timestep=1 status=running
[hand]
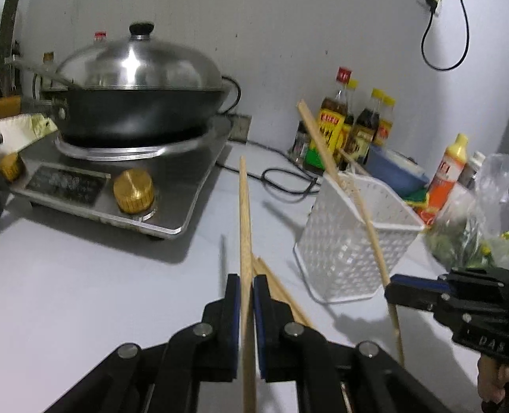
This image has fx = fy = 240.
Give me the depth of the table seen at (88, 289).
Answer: 195 millimetres
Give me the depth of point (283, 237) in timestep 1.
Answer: 339 millimetres
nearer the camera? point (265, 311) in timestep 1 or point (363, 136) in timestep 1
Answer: Point (265, 311) in timestep 1
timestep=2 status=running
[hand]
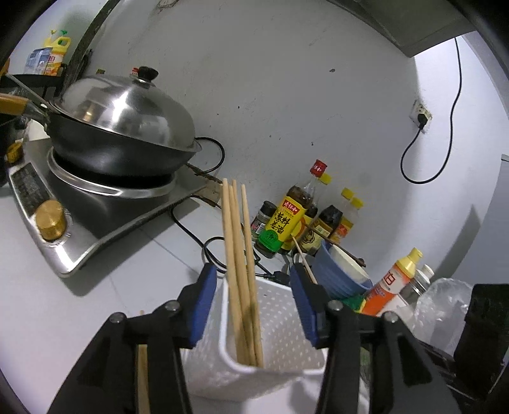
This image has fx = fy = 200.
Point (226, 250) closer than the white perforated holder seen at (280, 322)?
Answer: Yes
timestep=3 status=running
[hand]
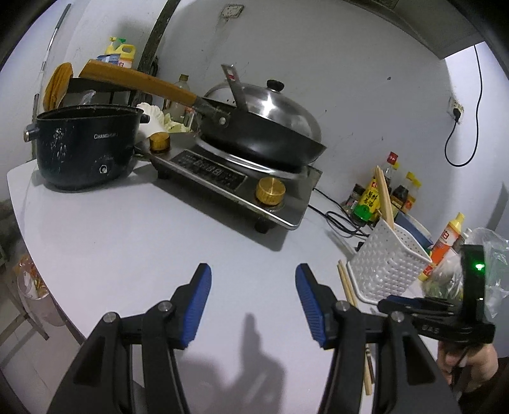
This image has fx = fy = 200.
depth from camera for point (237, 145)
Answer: 325 millimetres
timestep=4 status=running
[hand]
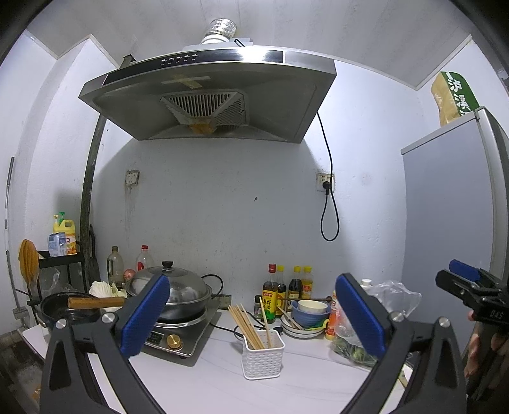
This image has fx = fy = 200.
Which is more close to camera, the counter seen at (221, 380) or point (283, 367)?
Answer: The counter seen at (221, 380)
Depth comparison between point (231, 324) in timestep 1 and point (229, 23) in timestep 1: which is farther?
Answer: Point (229, 23) in timestep 1
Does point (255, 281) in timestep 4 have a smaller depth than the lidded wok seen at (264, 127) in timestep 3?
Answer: No
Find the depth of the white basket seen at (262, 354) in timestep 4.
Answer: 387 millimetres
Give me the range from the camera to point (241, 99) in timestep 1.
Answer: 591 millimetres
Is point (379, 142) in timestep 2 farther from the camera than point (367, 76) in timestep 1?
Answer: No
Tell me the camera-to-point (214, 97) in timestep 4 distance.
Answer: 662 millimetres
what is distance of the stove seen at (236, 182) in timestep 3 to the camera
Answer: 292 millimetres
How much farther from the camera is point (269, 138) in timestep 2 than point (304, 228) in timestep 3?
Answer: 102 millimetres
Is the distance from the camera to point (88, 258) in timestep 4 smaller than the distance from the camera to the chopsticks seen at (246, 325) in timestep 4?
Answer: No
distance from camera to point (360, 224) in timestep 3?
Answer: 566 millimetres
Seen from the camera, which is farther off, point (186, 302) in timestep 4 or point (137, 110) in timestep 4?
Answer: Point (137, 110) in timestep 4
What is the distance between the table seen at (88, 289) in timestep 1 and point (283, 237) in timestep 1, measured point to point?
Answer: 259 millimetres
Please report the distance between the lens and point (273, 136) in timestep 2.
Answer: 504 millimetres
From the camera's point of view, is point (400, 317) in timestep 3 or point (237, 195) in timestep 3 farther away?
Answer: Point (237, 195) in timestep 3
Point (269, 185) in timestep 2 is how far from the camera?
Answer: 550 millimetres
